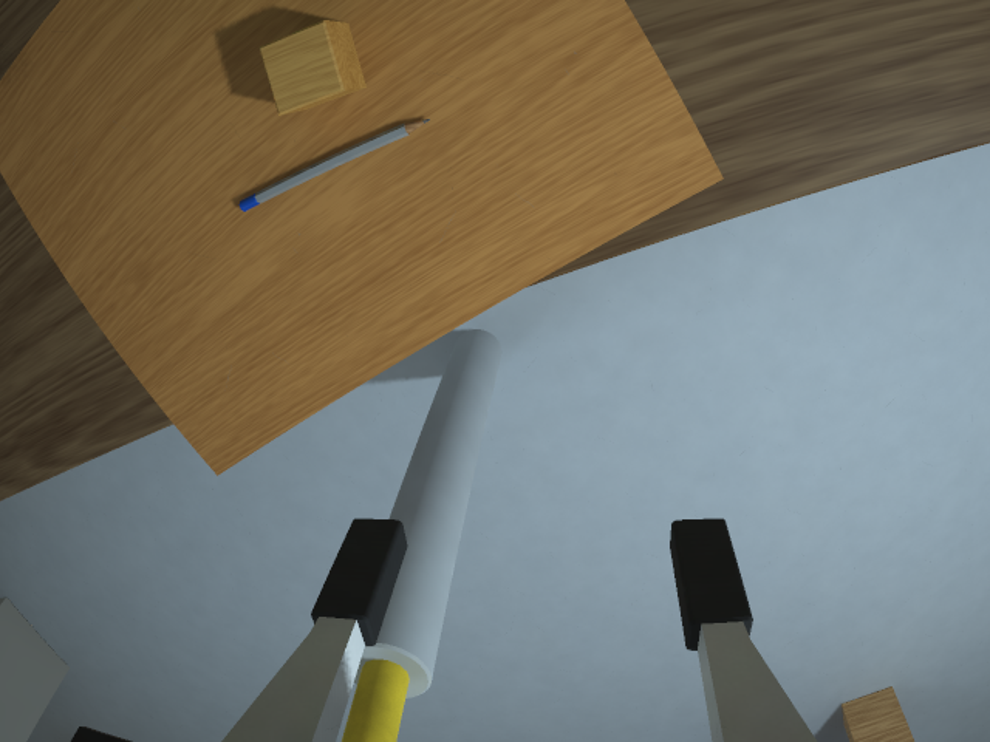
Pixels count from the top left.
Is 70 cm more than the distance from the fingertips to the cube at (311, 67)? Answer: Yes
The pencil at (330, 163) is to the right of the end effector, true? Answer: No
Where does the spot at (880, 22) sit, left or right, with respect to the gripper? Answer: Right
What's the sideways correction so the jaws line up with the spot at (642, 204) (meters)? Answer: Right: 0.044 m
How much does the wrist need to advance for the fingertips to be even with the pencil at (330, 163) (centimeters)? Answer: 29.5 cm
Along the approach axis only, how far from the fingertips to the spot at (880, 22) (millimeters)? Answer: 305 mm
